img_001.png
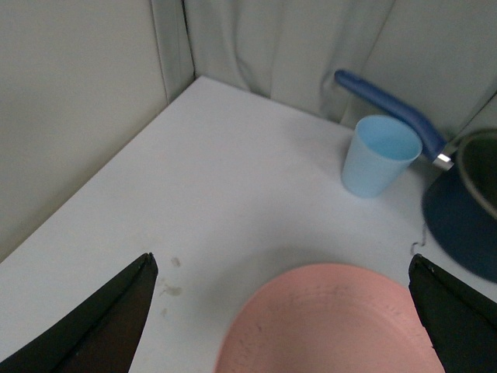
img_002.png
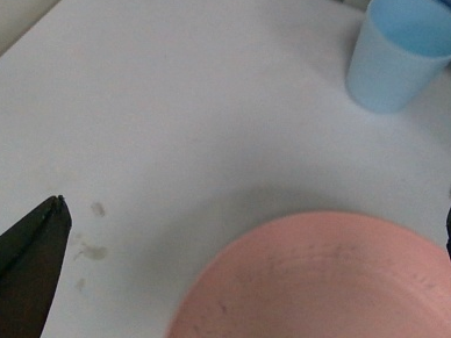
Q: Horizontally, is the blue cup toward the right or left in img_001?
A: right
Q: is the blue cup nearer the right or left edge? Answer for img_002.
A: right
